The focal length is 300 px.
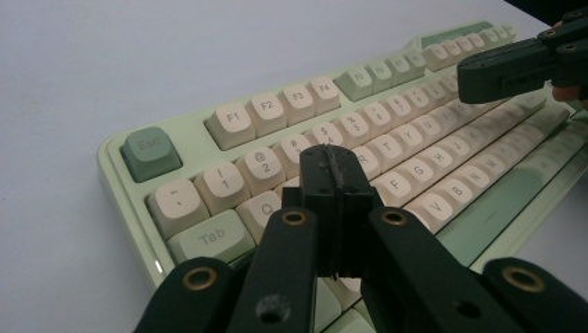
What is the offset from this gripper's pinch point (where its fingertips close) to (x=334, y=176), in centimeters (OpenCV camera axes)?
(0.1, -0.4, -3.1)

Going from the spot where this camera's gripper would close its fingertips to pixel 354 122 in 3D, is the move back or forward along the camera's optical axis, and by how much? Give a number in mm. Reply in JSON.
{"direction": "forward", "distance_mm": 43}

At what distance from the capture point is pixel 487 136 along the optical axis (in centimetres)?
18.1

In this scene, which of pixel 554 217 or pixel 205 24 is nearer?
pixel 554 217

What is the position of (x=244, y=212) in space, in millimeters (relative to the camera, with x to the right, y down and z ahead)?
(-19, 18, 117)

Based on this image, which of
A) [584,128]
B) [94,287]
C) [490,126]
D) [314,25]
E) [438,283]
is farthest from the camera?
[314,25]

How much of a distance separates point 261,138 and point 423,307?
11.0 cm

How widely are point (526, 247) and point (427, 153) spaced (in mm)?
86

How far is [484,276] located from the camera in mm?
56

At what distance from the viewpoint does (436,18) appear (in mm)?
361

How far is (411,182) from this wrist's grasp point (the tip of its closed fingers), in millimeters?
57

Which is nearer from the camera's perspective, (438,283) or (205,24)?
(438,283)

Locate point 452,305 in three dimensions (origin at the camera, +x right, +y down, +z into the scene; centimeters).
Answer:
(2.5, 2.2, 4.6)

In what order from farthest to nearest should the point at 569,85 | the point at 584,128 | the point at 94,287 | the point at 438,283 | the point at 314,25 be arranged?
the point at 314,25, the point at 584,128, the point at 569,85, the point at 94,287, the point at 438,283

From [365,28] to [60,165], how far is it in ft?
0.933

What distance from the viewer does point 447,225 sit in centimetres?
13.9

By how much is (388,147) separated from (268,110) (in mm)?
65

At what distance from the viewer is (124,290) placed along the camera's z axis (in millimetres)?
120

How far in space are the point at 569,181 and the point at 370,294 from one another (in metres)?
0.190

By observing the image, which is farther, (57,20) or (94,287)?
(57,20)

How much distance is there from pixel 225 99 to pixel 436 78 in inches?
5.86

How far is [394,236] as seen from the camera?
0.064 meters

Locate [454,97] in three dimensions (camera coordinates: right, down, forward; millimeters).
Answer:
(109, -46, 202)

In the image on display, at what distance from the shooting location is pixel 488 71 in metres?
0.156

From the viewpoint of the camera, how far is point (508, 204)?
5.96 inches

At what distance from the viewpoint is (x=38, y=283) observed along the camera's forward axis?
115 millimetres

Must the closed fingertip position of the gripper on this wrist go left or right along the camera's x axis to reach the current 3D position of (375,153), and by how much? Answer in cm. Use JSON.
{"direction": "right", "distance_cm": 3.1}
